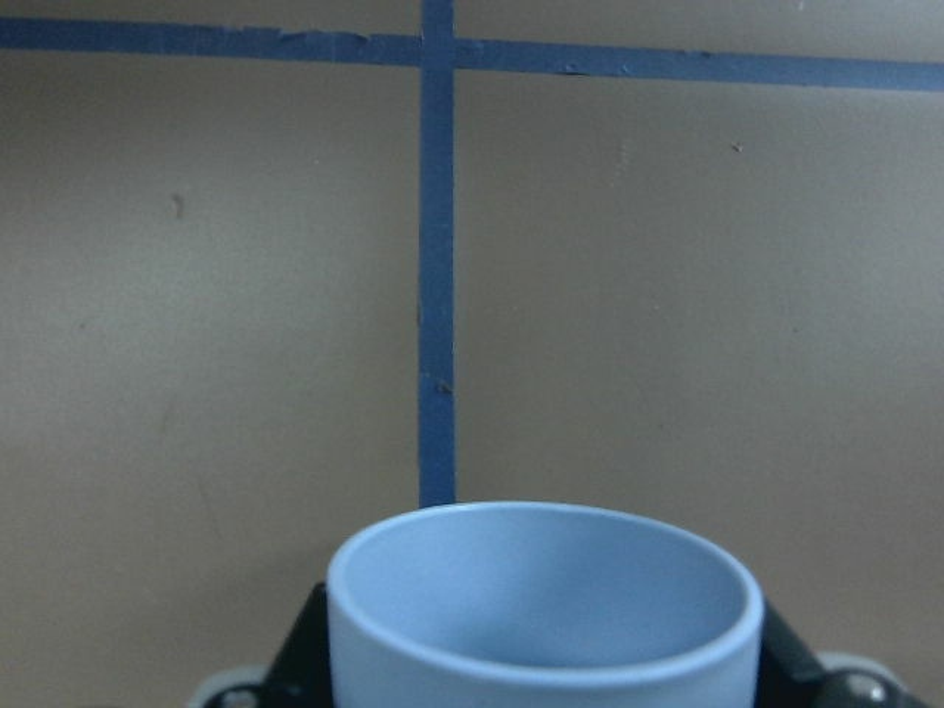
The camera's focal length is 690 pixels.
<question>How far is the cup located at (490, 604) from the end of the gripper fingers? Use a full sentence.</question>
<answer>The separation between the fingertips and the cup measures 0.008 m.</answer>
